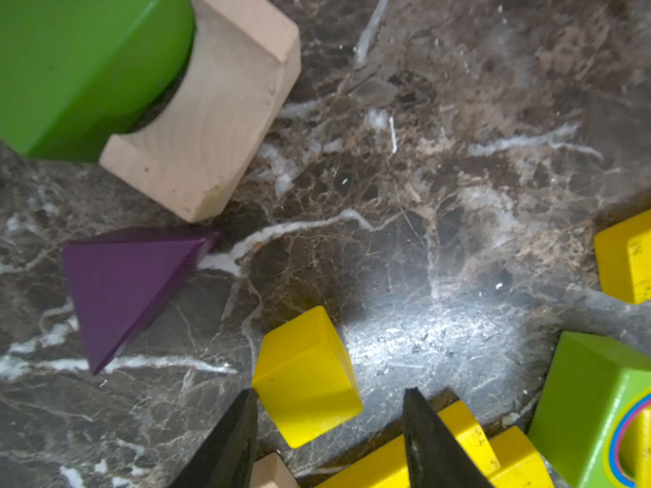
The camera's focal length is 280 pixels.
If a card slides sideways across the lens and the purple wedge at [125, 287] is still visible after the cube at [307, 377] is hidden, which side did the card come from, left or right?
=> right
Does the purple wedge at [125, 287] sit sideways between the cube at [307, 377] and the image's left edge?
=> yes
